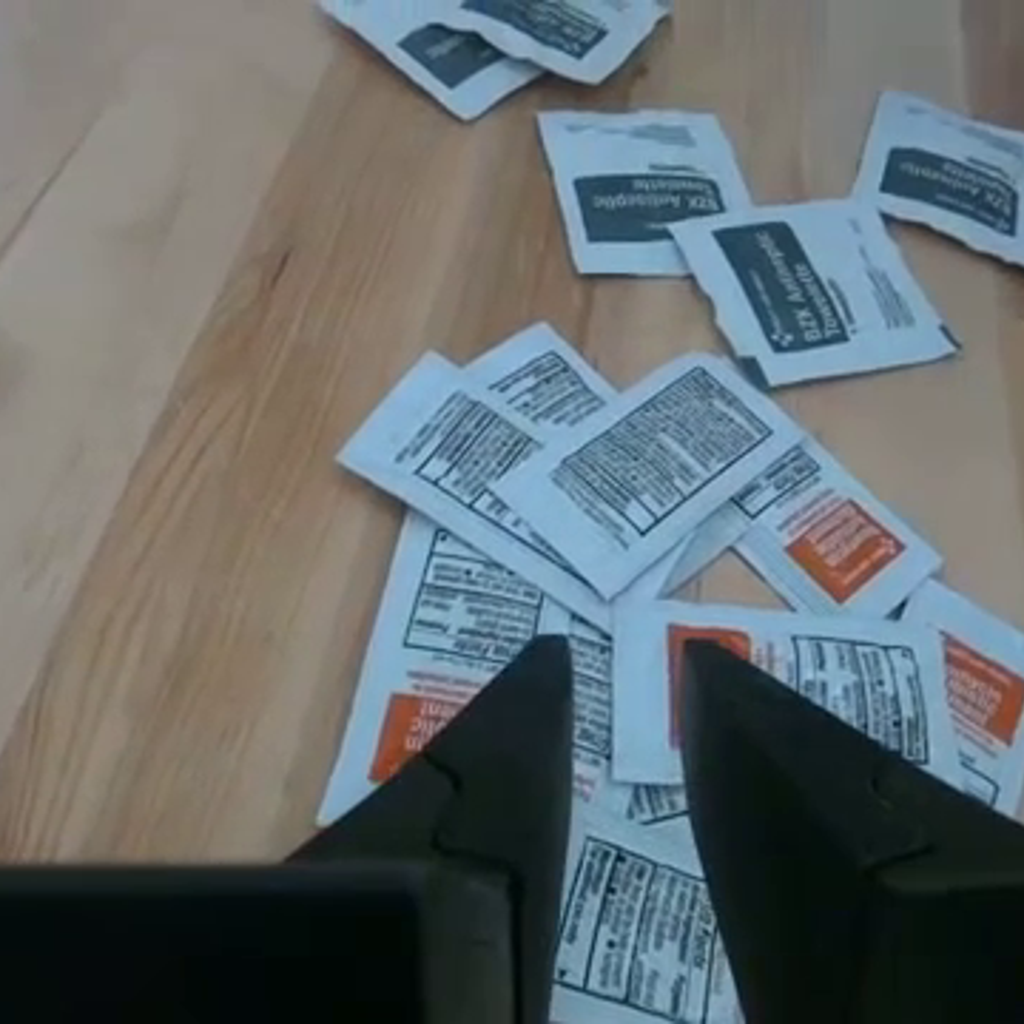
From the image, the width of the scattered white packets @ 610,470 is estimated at 1 inch.
